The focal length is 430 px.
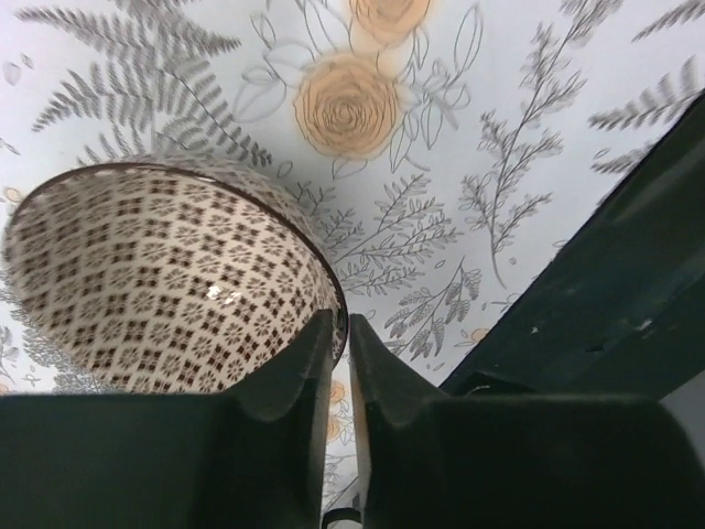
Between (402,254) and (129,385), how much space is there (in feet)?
0.461

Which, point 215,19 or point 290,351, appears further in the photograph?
point 215,19

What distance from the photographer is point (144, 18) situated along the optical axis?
0.488 feet

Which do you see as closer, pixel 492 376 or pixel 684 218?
pixel 684 218

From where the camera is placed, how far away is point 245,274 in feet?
0.681

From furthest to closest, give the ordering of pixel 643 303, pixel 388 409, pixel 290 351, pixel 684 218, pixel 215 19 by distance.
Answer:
pixel 643 303 > pixel 684 218 > pixel 215 19 > pixel 290 351 > pixel 388 409

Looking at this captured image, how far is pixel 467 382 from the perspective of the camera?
263 mm

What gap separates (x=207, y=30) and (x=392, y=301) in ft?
0.470

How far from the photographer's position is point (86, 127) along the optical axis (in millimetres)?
175

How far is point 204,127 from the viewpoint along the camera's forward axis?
172mm

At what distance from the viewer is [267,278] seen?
207 mm

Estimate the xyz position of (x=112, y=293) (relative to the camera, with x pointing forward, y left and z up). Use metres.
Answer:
(0.191, 0.103, -0.011)

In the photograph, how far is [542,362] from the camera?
0.803 ft

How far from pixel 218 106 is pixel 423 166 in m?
0.084

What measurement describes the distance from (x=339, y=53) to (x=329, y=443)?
0.255 meters

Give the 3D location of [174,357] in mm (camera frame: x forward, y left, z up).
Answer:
(206, 81, -42)

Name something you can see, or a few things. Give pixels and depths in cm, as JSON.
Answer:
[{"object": "brown patterned bowl", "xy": [154, 281], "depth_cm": 20.0}]

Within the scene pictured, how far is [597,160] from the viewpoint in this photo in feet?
0.556
